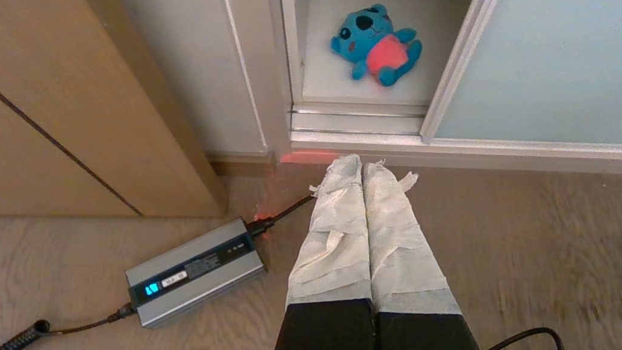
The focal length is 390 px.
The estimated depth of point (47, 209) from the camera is 72.8 centimetres.
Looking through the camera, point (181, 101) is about 62.8 centimetres away.
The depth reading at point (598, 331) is 66.9 centimetres.
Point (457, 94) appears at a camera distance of 64.5 centimetres.
